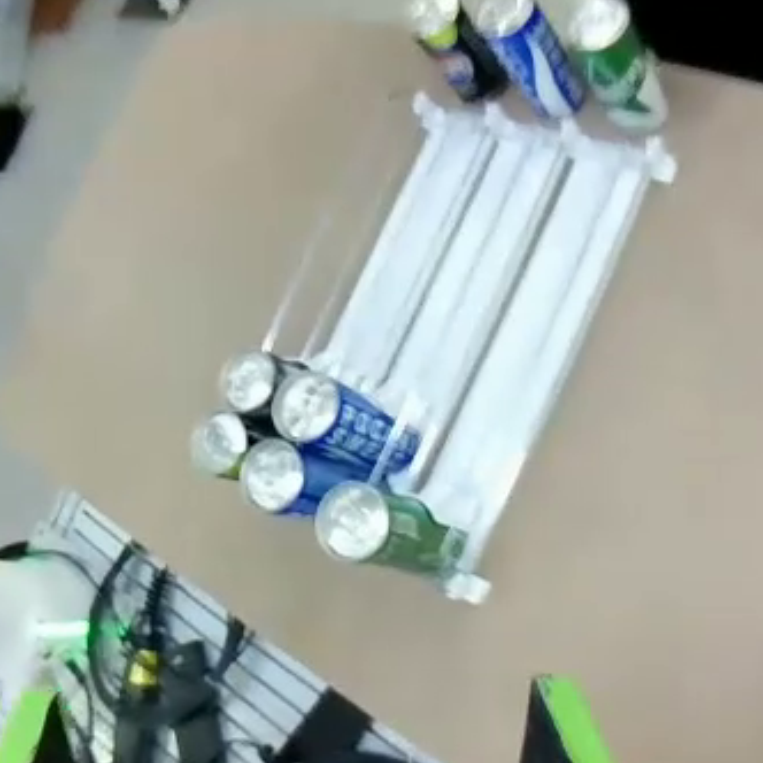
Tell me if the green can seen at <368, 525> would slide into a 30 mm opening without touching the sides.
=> no
